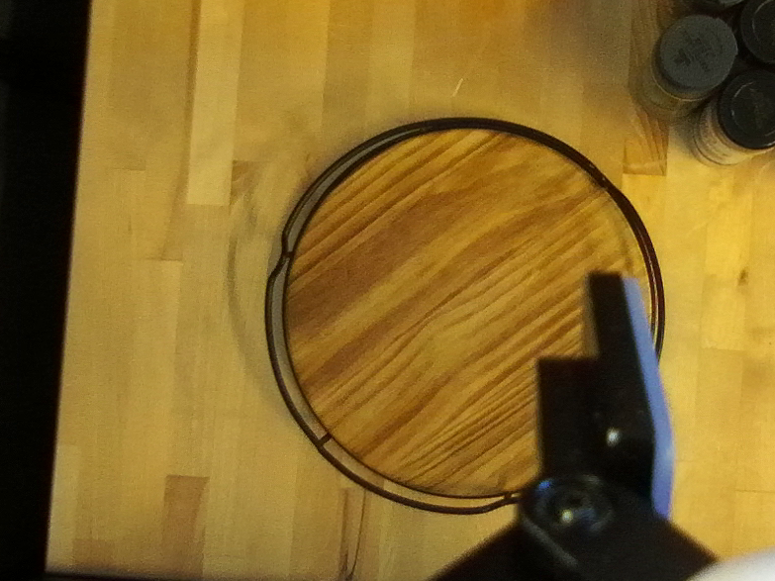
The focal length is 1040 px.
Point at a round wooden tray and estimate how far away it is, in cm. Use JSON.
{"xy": [449, 233], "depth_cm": 64.8}
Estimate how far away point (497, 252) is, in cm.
64.7
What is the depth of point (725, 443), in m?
0.67
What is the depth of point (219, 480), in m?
0.67
